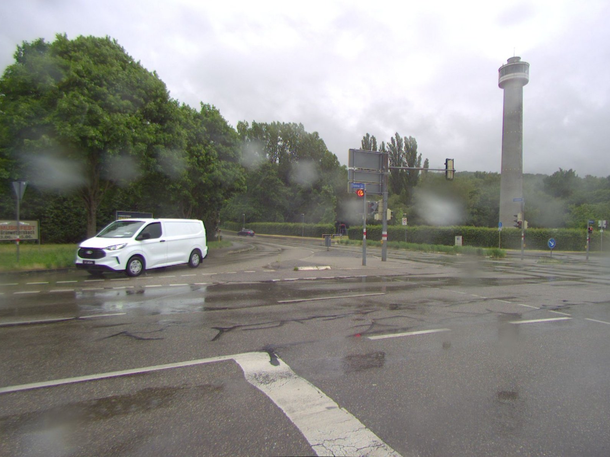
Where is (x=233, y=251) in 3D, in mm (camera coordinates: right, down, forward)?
(-4827, 1520, 25522)

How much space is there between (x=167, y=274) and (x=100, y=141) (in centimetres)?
942

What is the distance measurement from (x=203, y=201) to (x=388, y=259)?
949 inches

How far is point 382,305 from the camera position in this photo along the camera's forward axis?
21.0 metres

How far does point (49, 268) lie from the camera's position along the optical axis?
1377 centimetres

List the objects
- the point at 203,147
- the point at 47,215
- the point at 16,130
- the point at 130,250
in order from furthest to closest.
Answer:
the point at 47,215 > the point at 203,147 > the point at 16,130 > the point at 130,250

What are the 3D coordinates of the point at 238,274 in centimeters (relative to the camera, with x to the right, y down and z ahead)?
(-222, 148, 1259)

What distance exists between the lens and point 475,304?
7.88 meters

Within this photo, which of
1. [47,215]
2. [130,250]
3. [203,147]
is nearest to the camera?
[130,250]

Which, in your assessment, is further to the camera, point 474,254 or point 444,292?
point 474,254

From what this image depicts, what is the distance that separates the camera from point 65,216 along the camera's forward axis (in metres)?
38.6

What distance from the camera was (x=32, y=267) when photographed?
1333cm

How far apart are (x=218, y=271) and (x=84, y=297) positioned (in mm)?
13110

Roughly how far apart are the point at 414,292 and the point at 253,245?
27082mm

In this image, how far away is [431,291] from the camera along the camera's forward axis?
9.57 m

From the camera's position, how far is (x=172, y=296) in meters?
14.1

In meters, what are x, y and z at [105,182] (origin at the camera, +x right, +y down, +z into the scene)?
(-13.42, -3.00, 25.77)

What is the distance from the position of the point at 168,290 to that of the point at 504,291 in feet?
36.9

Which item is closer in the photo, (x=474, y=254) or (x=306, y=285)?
(x=306, y=285)

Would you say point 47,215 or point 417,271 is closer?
point 417,271

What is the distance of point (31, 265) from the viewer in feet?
44.2

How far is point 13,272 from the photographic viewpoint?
12.8 m

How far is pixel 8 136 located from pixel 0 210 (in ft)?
63.1
